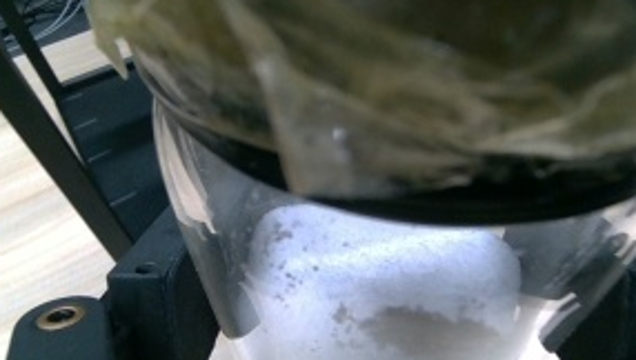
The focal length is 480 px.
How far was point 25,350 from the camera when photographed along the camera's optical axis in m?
0.06

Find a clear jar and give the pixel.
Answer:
(385, 298)

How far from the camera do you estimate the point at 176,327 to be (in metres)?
0.07

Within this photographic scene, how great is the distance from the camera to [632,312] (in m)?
0.07

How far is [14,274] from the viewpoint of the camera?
10.45 inches

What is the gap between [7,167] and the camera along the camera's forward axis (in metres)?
0.33

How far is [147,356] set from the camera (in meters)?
0.07

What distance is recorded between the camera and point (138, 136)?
0.33 metres

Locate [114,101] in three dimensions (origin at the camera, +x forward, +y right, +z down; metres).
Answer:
(0.362, -0.150, -0.058)

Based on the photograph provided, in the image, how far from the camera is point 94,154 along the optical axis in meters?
0.32

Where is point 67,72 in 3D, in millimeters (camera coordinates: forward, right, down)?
(398, -203, -87)
